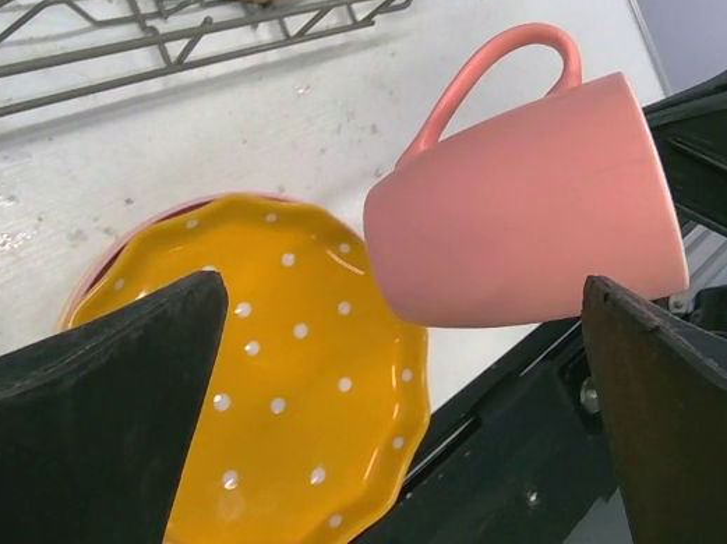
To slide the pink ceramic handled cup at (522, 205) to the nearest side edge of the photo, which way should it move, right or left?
Right

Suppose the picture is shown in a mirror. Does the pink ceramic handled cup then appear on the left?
Yes

